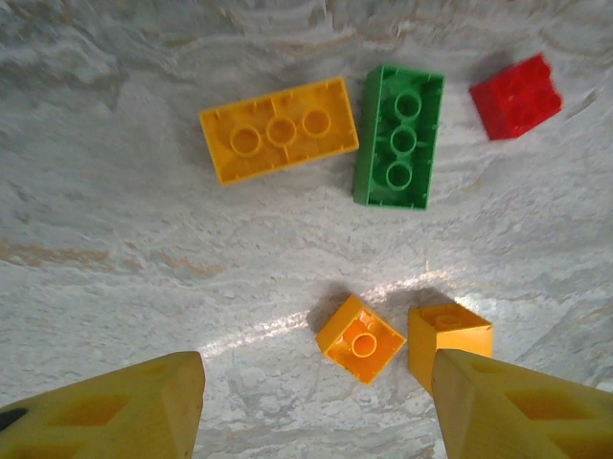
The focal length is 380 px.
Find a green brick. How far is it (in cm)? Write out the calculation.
Pixel: (400, 102)
Endpoints: (387, 205), (406, 69)
Span in the image = √((406 − 387)² + (205 − 69)²) = 137 px
True span ≈ 6.3 cm
Distance from the camera = focal length × true span / span in the image = 380 × 6.3 / 137 = 17.5 cm
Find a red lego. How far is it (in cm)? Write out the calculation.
Pixel: (520, 98)
Endpoints: (504, 70), (532, 128)
Span in the image = √((532 − 504)² + (128 − 70)²) = 64 px
True span ≈ 3.2 cm
Distance from the camera = focal length × true span / span in the image = 380 × 3.2 / 64 = 19.0 cm
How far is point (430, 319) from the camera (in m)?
0.201
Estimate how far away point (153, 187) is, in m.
0.176
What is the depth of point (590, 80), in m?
0.212
